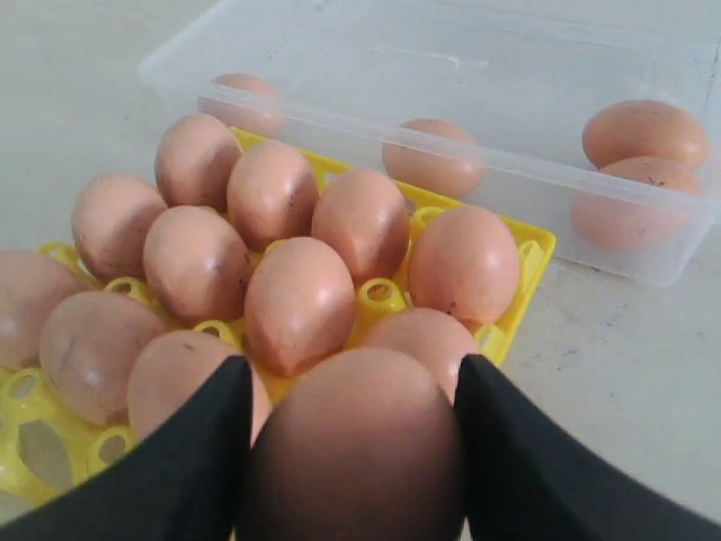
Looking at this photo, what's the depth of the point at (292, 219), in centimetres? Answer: I'd estimate 23.7 centimetres.
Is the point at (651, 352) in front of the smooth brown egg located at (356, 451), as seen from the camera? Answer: Nope
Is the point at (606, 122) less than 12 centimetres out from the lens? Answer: Nope
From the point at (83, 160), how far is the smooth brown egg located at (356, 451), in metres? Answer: Straight line: 0.350 metres.
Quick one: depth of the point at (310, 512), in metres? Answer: Looks like 0.087 metres.
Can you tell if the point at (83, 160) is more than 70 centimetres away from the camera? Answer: Nope
